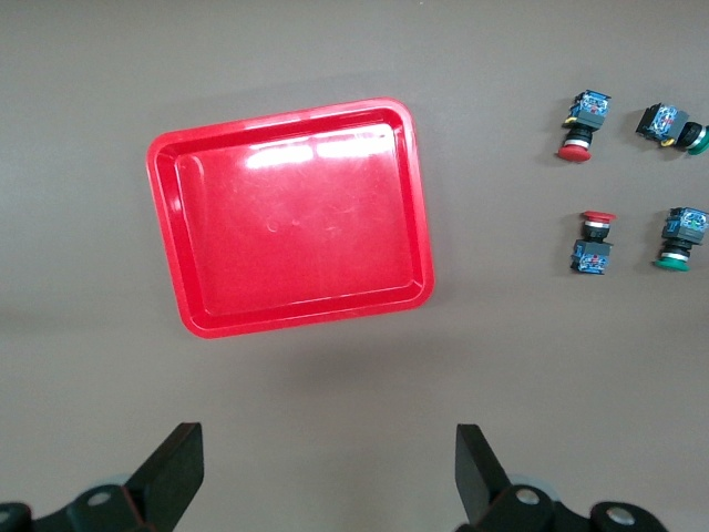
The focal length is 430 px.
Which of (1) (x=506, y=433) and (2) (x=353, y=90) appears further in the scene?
(1) (x=506, y=433)

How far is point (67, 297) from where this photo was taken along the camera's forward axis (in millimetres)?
576

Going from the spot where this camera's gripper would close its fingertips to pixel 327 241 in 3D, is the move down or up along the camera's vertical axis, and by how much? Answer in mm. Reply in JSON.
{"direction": "up", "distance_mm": 101}

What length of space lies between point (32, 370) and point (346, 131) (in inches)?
21.30

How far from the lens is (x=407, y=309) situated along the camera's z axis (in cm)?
57.8

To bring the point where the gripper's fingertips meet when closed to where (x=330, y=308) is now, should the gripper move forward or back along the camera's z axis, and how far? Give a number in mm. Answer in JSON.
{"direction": "forward", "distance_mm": 385}

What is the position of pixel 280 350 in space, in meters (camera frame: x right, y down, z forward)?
(-0.105, 0.109, 0.587)

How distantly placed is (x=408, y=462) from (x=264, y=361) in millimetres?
251

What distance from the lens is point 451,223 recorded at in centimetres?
56.1

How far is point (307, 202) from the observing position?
55.3cm

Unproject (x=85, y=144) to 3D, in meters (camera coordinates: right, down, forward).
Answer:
(-0.349, -0.162, 0.546)

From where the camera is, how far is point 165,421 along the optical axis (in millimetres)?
602

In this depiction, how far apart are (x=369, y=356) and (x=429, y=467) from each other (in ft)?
0.615

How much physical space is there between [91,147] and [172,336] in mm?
265

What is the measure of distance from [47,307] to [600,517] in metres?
0.678

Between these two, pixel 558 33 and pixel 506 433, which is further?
pixel 506 433

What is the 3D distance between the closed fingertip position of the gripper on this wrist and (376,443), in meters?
0.480

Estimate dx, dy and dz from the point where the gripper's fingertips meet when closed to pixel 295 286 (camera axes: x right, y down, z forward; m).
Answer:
(-0.073, -0.042, 0.405)

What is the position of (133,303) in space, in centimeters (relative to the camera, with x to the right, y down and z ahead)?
(-30.3, 4.4, 57.7)

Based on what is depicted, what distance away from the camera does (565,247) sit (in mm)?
566

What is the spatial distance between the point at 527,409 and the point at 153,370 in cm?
52.4

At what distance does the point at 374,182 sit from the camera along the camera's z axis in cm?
55.0

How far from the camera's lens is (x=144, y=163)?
55.0 cm

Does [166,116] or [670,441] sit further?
[670,441]

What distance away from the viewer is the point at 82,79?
53.4cm
